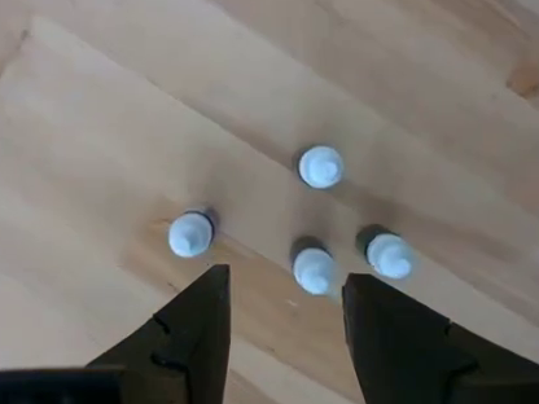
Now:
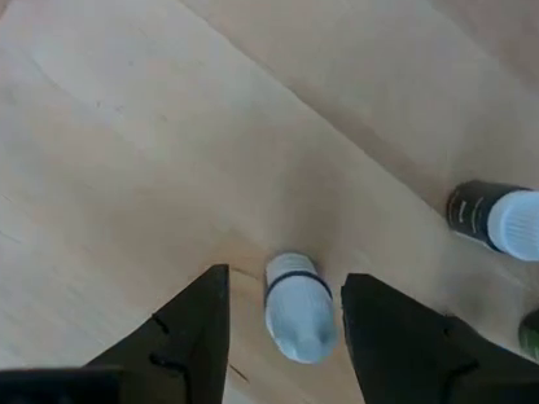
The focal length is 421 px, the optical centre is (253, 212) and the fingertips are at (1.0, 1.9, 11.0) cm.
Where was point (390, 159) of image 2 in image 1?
[255, 140]
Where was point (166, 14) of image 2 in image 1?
[103, 66]
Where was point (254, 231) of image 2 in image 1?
[173, 194]
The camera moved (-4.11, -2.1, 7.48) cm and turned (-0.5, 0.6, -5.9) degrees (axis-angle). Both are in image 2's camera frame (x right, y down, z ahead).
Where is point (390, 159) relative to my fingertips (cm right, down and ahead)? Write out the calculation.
Same point in image 1: (255, 140)
Lens distortion: small
With the camera's turn undone = (255, 140) rotated by (0.5, -0.6, 5.9) degrees = (258, 137)
Parallax in x = 258 − 390 = -132 px
Pixels from centre = 258 − 253 = 5 px
Depth = (focal length × move right − pixels from centre × move ahead) ÷ parallax = (421 × (-4.11) − 5 × 7.48) ÷ (-132) = (-1730.31 − 37.4) ÷ (-132) = -1767.71 ÷ (-132) = 13.4 cm
Right of the camera = (x − centre x) × depth ÷ focal length = (390 − 253) × 13.4 ÷ 421 = 4.4 cm
Down from the camera = (y − centre y) × depth ÷ focal length = (159 − 212) × 13.4 ÷ 421 = -1.7 cm
From the fingertips = (right, down, depth) − fingertips = (4.4, -1.7, 13.4) − (1.0, 1.9, 11.0) = (3.4, -3.6, 2.4) cm
Between the fingers? no
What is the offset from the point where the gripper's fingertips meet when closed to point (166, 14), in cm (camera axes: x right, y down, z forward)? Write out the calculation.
Same point in image 1: (103, 66)
Lens distortion: small
With the camera's turn undone = (103, 66) rotated by (0.5, -0.6, 5.9) degrees = (114, 46)
Parallax in x = 114 − 166 = -52 px
Pixels from centre = 114 − 253 = -139 px
Depth = (focal length × move right − pixels from centre × move ahead) ÷ parallax = (421 × (-4.11) − (-139) × 7.48) ÷ (-52) = (-1730.31 − (-1039.72)) ÷ (-52) = -690.59 ÷ (-52) = 13.3 cm
Right of the camera = (x − centre x) × depth ÷ focal length = (166 − 253) × 13.3 ÷ 421 = -2.7 cm
Down from the camera = (y − centre y) × depth ÷ focal length = (14 − 212) × 13.3 ÷ 421 = -6.3 cm
From the fingertips = (right, down, depth) − fingertips = (-2.7, -6.3, 13.3) − (1.0, 1.9, 11.0) = (-3.7, -8.2, 2.3) cm
Between the fingers? no
